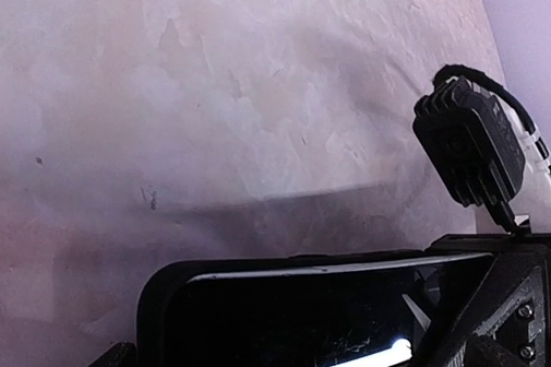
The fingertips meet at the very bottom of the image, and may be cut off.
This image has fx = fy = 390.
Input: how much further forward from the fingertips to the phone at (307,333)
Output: 1.0 cm
